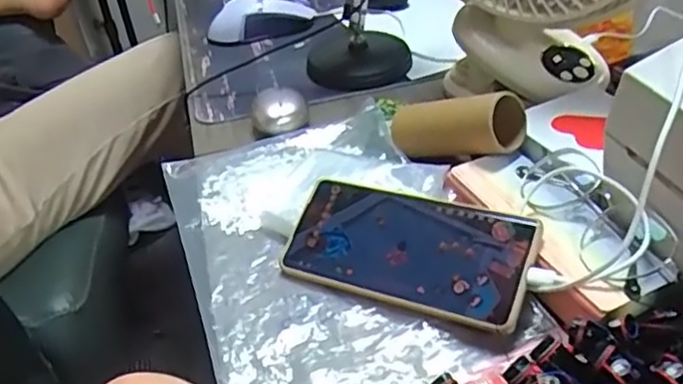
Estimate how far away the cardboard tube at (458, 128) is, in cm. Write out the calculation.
Opposite edges: (390, 129), (526, 121)
Actual size across the line of sight: about 10.3 cm
Size in pixels = sqrt((526 - 390)^2 + (129 - 121)^2) = 136 px
Focal length: about 670 px
Distance from the camera = focal length * actual size / size in pixels = 670 * 10.3 / 136 = 50.7 cm
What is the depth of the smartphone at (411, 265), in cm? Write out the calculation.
Opposite edges: (298, 218), (526, 281)
Actual size across the line of sight: about 15.2 cm
Size in pixels = sqrt((526 - 298)^2 + (281 - 218)^2) = 237 px
Distance from the camera = focal length * actual size / size in pixels = 670 * 15.2 / 237 = 43.0 cm
